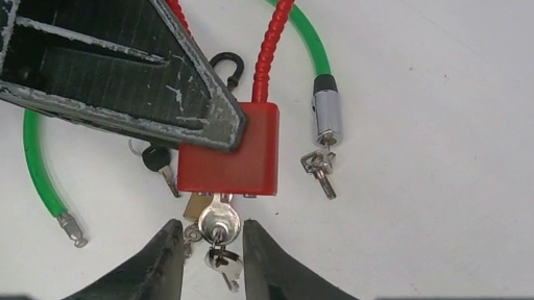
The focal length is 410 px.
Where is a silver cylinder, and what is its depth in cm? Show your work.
Position in the image: (325, 100)
Edges: (326, 90), (330, 144)
Size in pixels = √((330 − 326)² + (144 − 90)²) = 54 px
Physical size ≈ 4.3 cm
Distance = focal length × physical size / size in pixels = 410 × 4.3 / 54 = 32.6 cm
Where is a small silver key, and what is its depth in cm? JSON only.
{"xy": [318, 163], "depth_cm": 31.0}
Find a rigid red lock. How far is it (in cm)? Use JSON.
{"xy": [247, 172], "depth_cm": 13.2}
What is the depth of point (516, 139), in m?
0.299
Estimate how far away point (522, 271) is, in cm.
26.4
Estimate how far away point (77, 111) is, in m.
0.128
